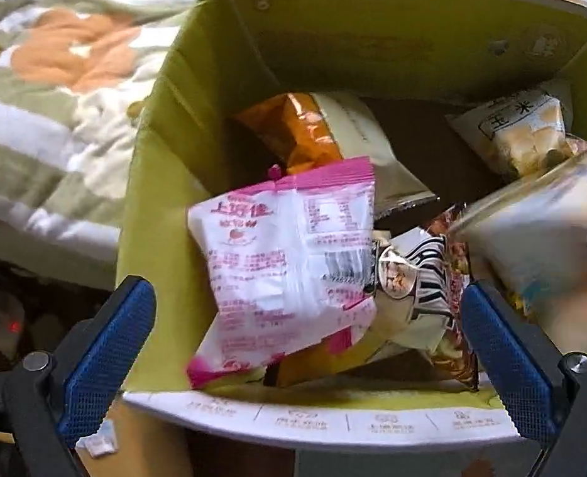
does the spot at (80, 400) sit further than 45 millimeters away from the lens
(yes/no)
Yes.
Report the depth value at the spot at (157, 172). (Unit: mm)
179 millimeters.
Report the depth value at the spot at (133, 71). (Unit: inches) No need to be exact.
23 inches.
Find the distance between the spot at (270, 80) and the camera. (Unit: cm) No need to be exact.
30 centimeters.
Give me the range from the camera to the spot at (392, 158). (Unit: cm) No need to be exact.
23 centimeters.
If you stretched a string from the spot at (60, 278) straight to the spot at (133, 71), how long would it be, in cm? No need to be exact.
44 centimeters.
